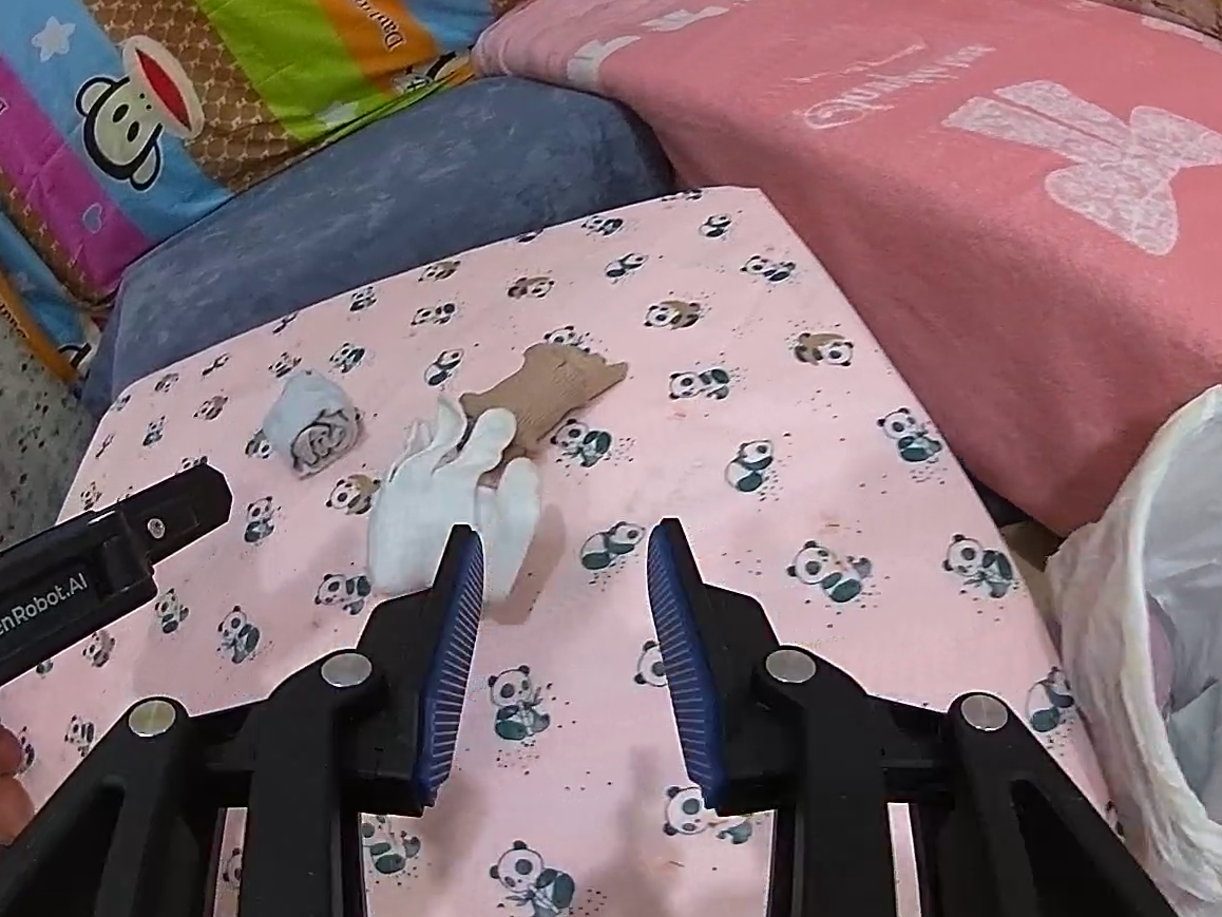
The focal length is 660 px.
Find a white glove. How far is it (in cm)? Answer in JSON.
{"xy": [434, 491], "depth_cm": 28.8}
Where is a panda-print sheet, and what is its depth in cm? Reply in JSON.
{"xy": [569, 900], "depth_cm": 19.3}
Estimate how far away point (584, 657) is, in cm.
26.8
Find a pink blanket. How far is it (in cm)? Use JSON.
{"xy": [1079, 214], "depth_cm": 30.9}
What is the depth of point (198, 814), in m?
0.06
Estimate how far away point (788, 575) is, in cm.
26.8
